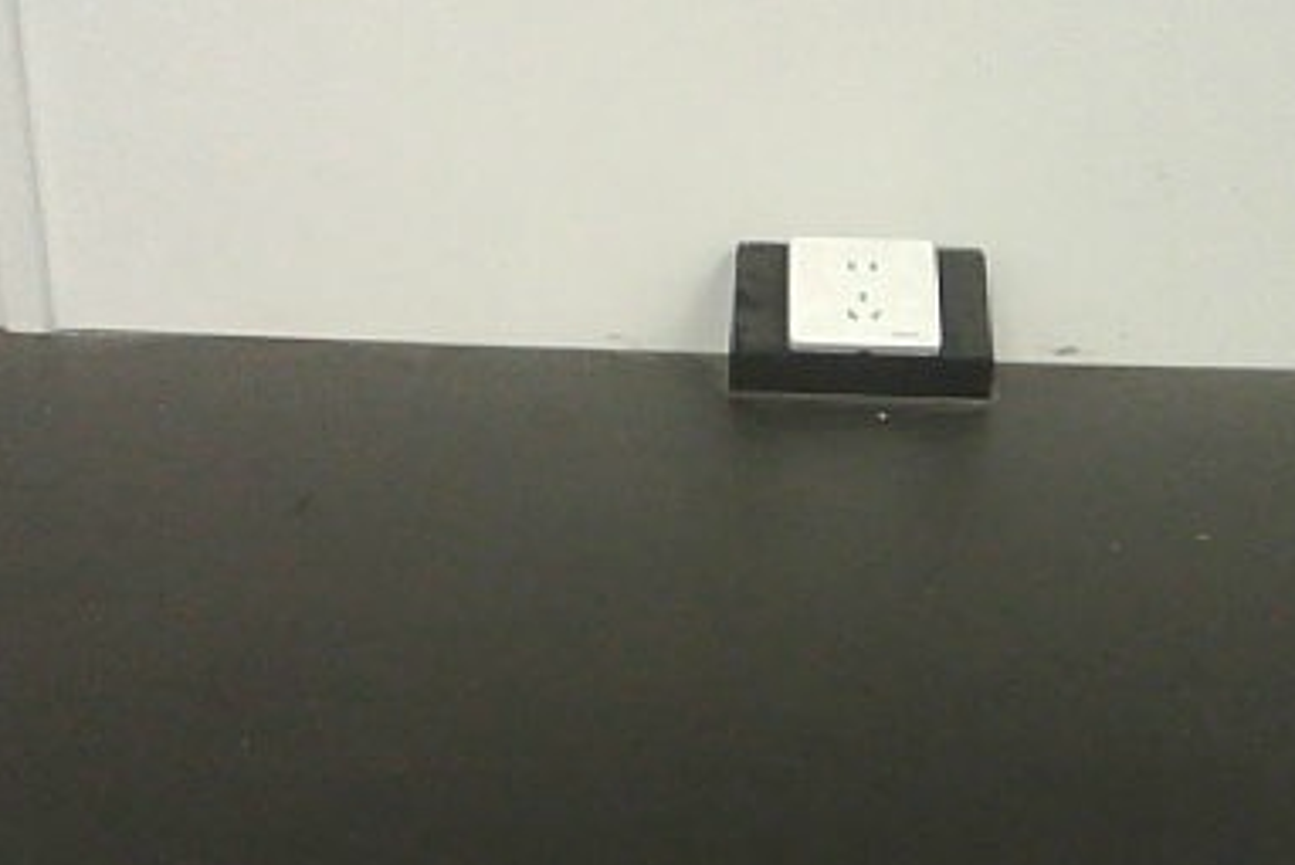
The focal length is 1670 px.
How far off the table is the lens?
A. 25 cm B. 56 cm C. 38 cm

A

